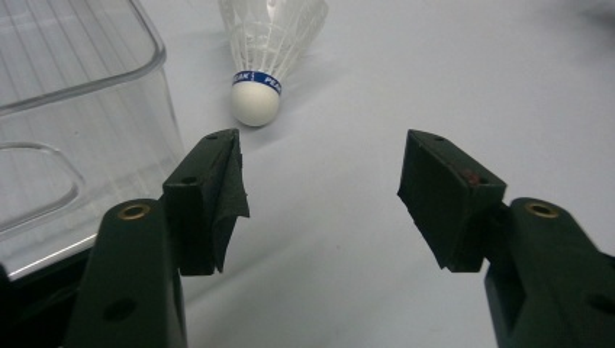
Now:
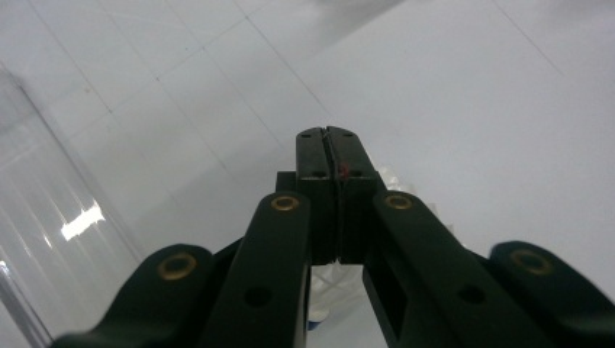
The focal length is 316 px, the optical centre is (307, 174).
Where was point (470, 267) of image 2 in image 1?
on the gripper
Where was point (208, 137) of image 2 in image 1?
out of view
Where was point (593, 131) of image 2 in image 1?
[454, 33]
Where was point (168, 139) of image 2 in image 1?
out of view
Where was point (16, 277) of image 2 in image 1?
out of view
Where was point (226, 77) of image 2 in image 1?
out of view
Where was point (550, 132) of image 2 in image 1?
[425, 29]
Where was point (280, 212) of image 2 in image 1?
on the gripper
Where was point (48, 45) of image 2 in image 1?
out of view
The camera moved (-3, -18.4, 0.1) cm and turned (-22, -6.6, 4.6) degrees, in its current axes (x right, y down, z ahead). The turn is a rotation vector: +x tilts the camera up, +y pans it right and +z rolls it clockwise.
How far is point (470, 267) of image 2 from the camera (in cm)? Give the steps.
In image 1: it moves with the camera, so can't triangulate
Estimated depth ~ 5.9 cm
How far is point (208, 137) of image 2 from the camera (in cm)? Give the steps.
In image 1: out of view, so can't triangulate
Estimated depth ~ 16.8 cm
